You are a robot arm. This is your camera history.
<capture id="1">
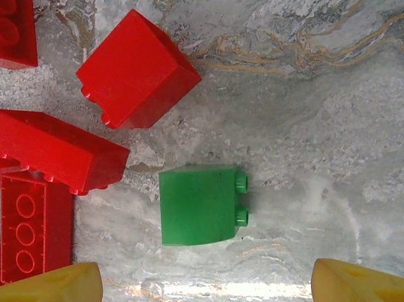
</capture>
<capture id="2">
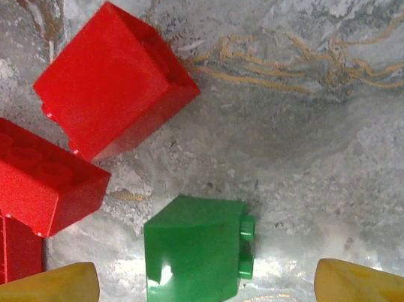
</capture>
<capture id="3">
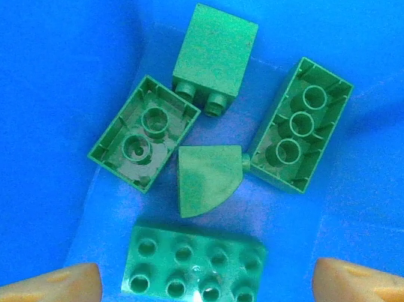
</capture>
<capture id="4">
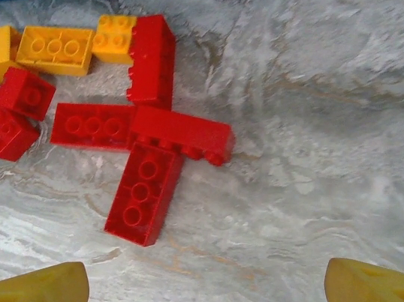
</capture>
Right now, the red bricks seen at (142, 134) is 120 millimeters from the gripper tips.
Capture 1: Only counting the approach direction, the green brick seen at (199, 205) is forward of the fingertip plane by 34 millimeters.
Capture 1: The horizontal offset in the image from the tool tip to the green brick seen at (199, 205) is 3 millimeters to the left.
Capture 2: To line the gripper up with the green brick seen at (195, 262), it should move 4 millimeters to the left and 1 millimeter up.
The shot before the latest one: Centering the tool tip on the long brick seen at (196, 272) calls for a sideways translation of 4 millimeters to the left.
